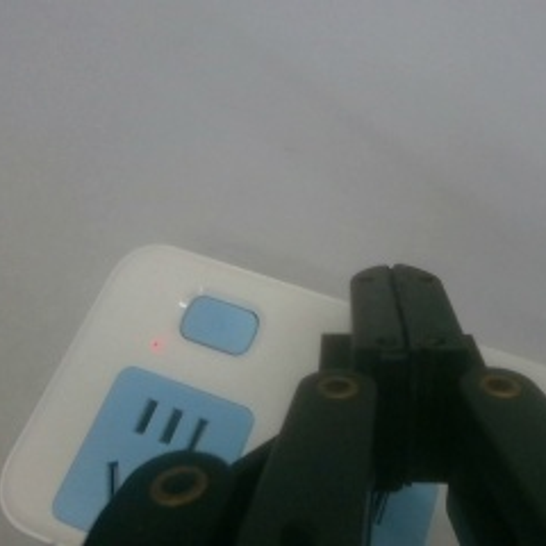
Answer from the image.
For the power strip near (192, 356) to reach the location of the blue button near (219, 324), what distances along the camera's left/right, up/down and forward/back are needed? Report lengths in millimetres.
6 right; 7 up; 3 forward
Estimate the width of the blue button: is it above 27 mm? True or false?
false
